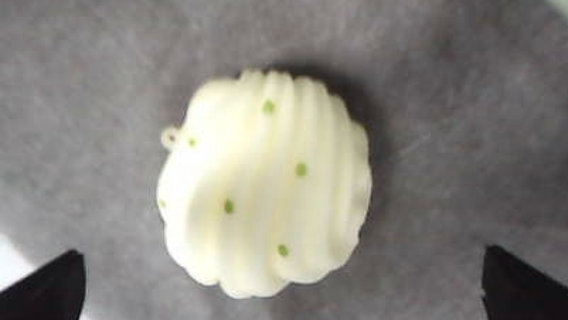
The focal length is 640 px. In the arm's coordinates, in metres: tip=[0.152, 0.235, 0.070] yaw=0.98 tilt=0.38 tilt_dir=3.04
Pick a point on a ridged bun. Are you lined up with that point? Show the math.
Ridged bun: at (265, 181)
Where the gripper would land: (308, 239)
Gap right in the image: about -0.010 m
Gap up in the image: about 0.014 m
Image right, in the arm's axes = (cos(yaw), sin(yaw)) = (cos(0.98), sin(0.98)) = (0.557, 0.830)
Image up, in the arm's axes = (-sin(yaw), cos(yaw)) = (-0.830, 0.557)
Move = gap right * image right + gap up * image up = -0.010 * (0.557, 0.830) + 0.014 * (-0.830, 0.557) = (-0.017, -0.001) m
Goal = tip + move = (0.152, 0.235) + (-0.017, -0.001) = (0.135, 0.234) m
Distance to move = sqrt((-0.017)^2 + (-0.001)^2) = 0.017 m
Lined up (within 0.02 m)? 0.017 < 0.02, so yes
